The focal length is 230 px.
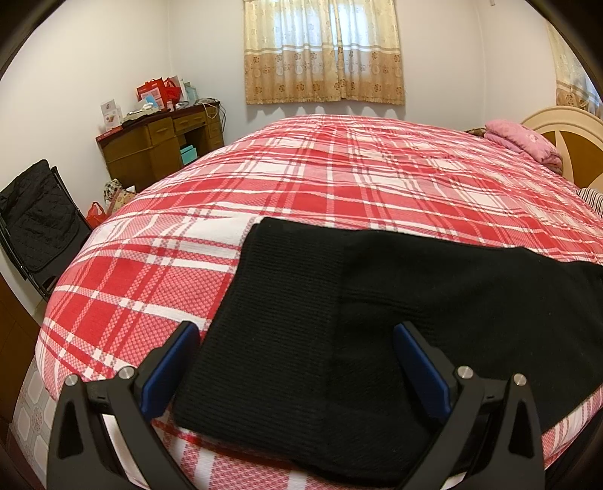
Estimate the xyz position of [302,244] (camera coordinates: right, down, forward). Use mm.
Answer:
(4, -6, 126)

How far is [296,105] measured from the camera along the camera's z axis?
187.1 cm

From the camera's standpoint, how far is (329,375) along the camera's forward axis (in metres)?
0.08

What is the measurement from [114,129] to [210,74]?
4.096ft

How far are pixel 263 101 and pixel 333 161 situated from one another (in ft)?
6.69

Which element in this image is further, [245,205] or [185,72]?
[185,72]

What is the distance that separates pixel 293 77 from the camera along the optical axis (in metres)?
1.65

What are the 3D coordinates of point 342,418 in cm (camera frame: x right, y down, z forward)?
(1.7, 5.8, 6.7)

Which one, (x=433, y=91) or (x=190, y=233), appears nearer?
(x=190, y=233)

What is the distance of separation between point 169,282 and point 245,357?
7.7 cm

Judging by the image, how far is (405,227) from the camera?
7.12 inches

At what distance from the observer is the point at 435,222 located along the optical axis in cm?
19.1

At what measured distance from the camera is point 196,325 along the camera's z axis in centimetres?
10.7

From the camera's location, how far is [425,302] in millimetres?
102

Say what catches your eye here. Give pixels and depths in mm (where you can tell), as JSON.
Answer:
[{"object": "folded pink blanket", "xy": [524, 140]}, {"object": "black chair", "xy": [38, 222]}, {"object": "red plaid bed", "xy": [339, 181], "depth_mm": 258}, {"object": "wooden desk", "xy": [158, 143], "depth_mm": 1240}]

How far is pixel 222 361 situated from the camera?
0.08 metres

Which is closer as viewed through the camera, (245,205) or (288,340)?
(288,340)

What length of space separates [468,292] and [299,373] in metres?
0.10
